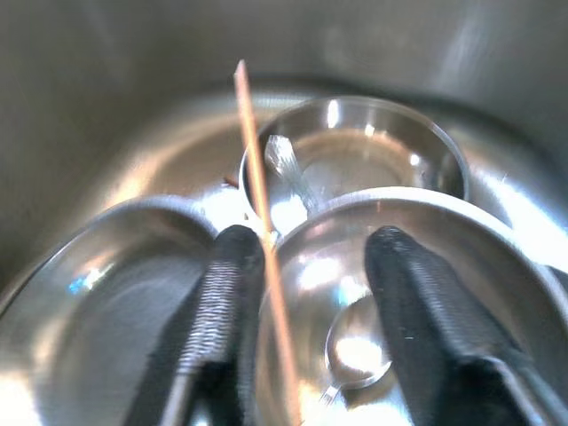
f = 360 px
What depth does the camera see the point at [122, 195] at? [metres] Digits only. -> 0.326
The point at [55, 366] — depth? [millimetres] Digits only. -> 217
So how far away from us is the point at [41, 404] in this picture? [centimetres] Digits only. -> 20.2
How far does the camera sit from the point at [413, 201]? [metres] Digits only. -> 0.177
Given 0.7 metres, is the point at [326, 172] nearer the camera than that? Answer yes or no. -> Yes
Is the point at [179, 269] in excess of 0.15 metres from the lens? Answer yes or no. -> Yes
